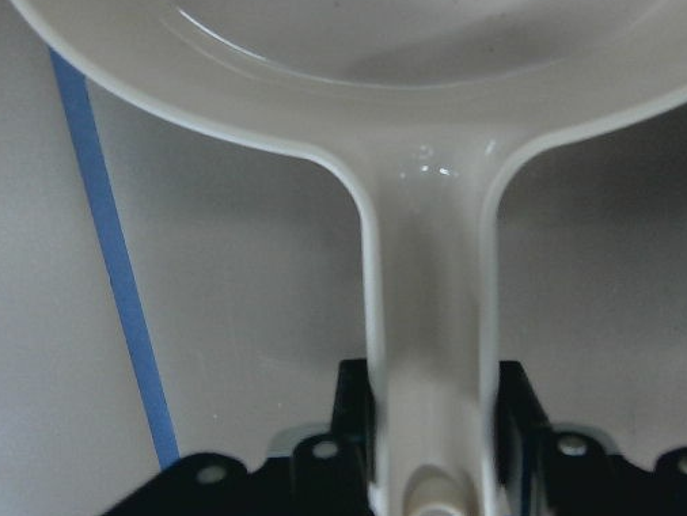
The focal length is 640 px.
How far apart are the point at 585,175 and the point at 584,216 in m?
0.01

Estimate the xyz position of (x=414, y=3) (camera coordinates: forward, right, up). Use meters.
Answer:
(0.186, 0.021, 0.076)

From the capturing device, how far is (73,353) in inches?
10.28

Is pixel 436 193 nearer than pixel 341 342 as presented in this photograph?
Yes

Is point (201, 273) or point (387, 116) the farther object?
point (201, 273)

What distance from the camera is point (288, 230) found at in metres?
0.23

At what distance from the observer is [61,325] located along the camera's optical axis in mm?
257

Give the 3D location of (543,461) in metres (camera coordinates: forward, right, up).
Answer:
(0.107, 0.034, -0.034)

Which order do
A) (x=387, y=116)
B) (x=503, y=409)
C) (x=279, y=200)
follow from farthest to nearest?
1. (x=279, y=200)
2. (x=387, y=116)
3. (x=503, y=409)

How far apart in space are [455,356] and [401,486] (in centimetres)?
3.4

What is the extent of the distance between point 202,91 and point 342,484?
107 millimetres

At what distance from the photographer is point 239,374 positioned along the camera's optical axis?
0.25 meters

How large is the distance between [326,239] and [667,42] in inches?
4.90

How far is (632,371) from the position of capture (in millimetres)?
232

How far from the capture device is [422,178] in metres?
0.15

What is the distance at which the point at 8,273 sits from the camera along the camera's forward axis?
0.25 m

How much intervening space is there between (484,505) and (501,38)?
5.09 inches

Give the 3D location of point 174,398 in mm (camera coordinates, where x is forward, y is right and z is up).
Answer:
(263, -68, -56)

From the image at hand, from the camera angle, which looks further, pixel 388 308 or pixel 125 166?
pixel 125 166

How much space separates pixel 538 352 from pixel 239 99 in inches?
5.60

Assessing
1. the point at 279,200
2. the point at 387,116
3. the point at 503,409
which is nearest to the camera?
the point at 503,409

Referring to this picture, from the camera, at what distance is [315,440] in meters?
0.11

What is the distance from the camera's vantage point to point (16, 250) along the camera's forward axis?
24.7 centimetres
